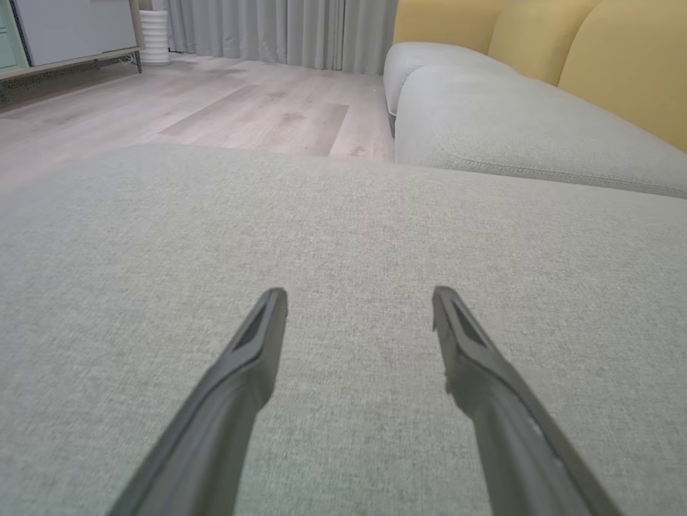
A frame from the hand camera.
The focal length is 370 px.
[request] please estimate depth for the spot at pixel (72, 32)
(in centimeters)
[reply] 191.5 centimeters
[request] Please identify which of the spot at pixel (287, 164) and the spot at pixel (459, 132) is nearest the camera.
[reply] The spot at pixel (287, 164)
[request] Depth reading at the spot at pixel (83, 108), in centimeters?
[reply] 178.1 centimeters
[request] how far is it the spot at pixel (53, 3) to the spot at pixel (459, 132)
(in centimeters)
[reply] 218.4 centimeters
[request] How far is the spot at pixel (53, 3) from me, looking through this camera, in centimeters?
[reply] 176.7 centimeters
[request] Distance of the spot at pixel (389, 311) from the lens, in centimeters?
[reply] 20.3 centimeters
